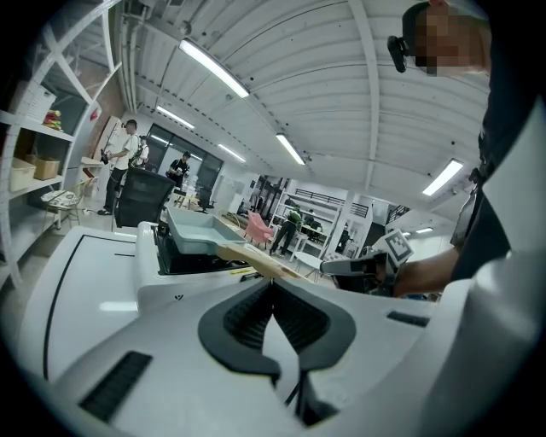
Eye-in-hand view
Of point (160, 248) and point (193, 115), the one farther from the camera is point (193, 115).
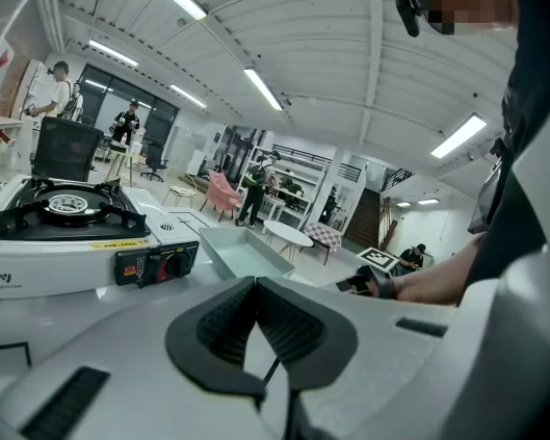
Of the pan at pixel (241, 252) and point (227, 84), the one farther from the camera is point (227, 84).
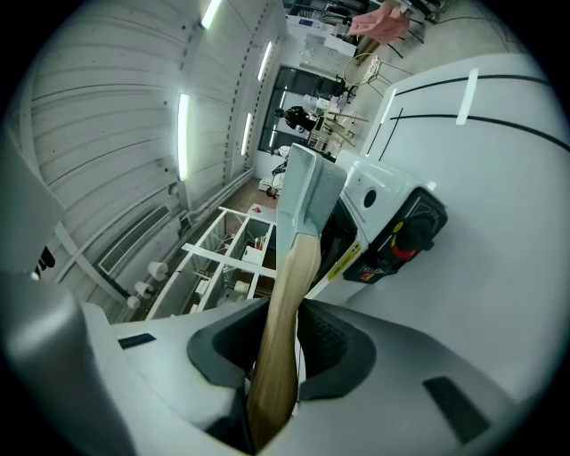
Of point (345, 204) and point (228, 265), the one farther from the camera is point (228, 265).
